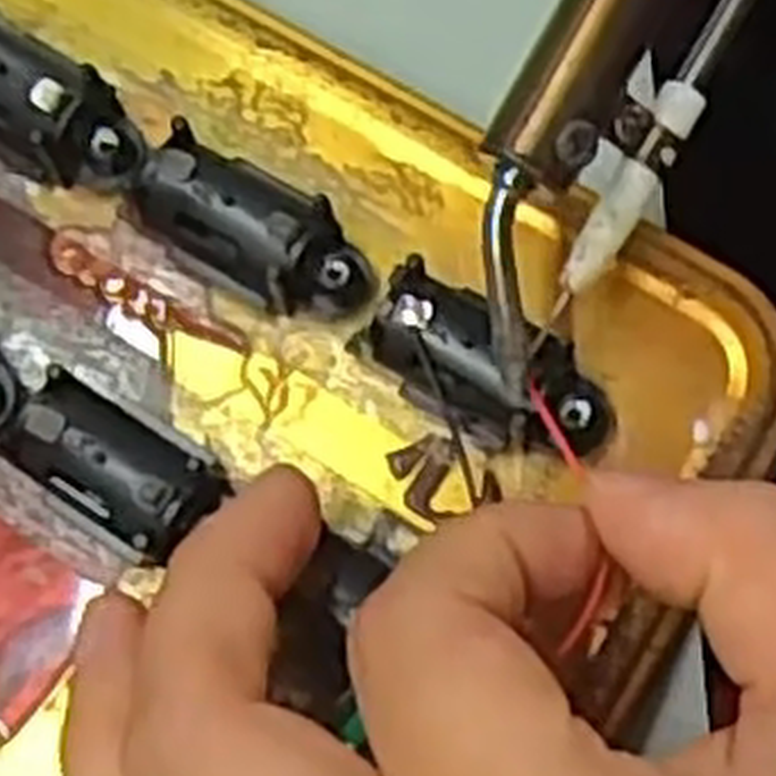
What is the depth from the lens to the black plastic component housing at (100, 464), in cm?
20.9
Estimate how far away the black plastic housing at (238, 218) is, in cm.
21.9
